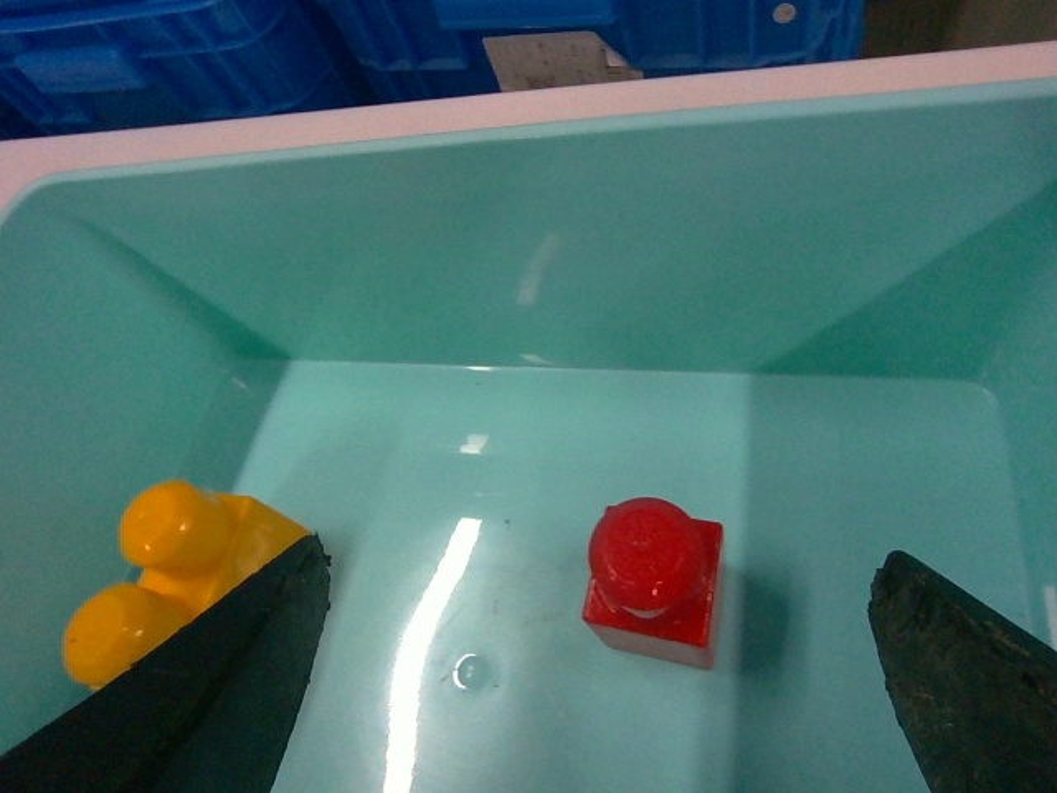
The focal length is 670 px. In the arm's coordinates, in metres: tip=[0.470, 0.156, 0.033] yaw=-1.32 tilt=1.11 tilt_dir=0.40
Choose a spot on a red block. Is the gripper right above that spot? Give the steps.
Red block: pixel (654, 554)
Going straight down, the gripper lands at: (670, 690)
Offset right in the image: about 0.004 m
Offset up in the image: about 0.019 m
Image right, in the arm's axes = (cos(yaw), sin(yaw)) = (cos(-1.32), sin(-1.32)) = (0.248, -0.969)
Image up, in the arm's axes = (-sin(yaw), cos(yaw)) = (0.969, 0.248)
Move = offset right * image right + offset up * image up = 0.004 * (0.248, -0.969) + 0.019 * (0.969, 0.248) = (0.019, 0.001) m
New position = tip + move = (0.470, 0.156) + (0.019, 0.001) = (0.489, 0.157) m
Distance to move = sqrt(0.019^2 + 0.001^2) = 0.019 m
Lined up (within 0.02 m)? 0.019 < 0.02, so yes
